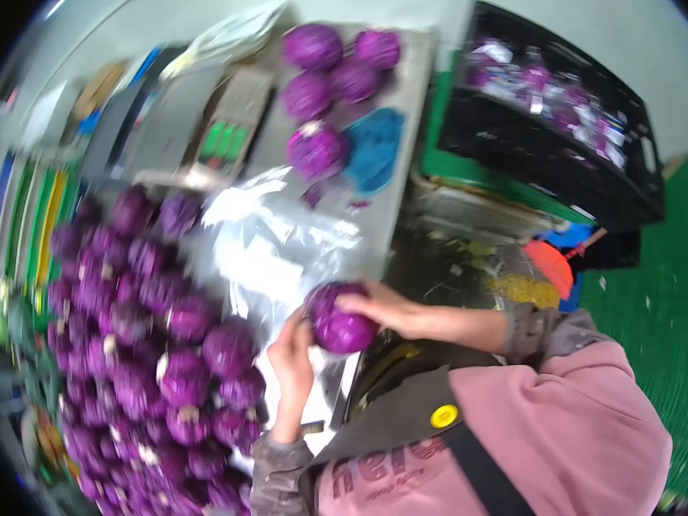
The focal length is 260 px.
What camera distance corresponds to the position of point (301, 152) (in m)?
0.438

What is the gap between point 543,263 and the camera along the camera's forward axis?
1.047m

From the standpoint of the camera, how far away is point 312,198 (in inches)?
20.25

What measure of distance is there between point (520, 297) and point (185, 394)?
1418 mm

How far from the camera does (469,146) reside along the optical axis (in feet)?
1.626

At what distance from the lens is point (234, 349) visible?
41.3 cm

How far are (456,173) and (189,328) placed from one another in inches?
29.42

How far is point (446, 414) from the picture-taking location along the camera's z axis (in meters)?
0.194

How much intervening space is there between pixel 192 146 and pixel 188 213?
0.150 meters

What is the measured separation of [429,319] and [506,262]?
113.6cm

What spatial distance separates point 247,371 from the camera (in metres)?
0.444

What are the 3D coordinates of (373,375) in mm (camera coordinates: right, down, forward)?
(54, 221, 459)

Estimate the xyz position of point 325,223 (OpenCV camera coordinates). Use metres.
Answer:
(-0.036, -0.068, 0.518)

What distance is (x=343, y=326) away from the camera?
32.2cm

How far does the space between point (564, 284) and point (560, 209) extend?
70.6 cm

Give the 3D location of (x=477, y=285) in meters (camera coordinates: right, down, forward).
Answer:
(0.634, 0.127, 1.143)

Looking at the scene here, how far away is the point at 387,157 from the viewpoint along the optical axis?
19.29 inches

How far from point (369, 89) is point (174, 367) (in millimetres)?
644
